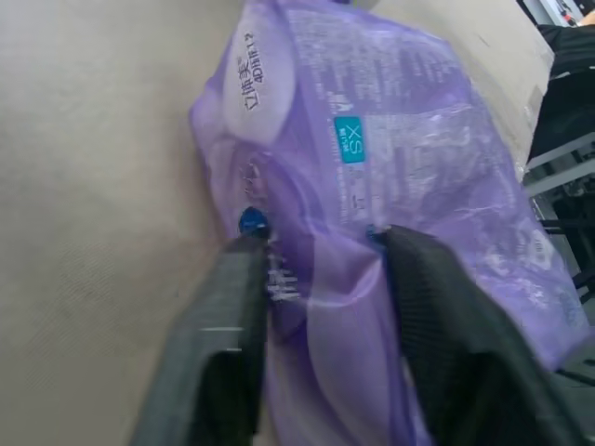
Which one is closer up, the point at column 51, row 270 or the point at column 480, row 134? Answer: the point at column 51, row 270
What's the depth of the point at column 380, row 431 in this frame? Answer: about 78 millimetres
How far away does the point at column 189, row 315 sit from the point where this was shot? Answer: about 66 millimetres
Can you tell how far the point at column 421, row 250 is from the camera? Answer: about 78 millimetres
Can you tell how far the point at column 25, row 216 is from the camera? Answer: about 94 millimetres
Would the point at column 490, row 170 be more than 100 millimetres from the camera in this shot? Answer: yes
Say how far the point at column 189, row 315 is from the point at column 490, row 170. Answer: about 119 millimetres
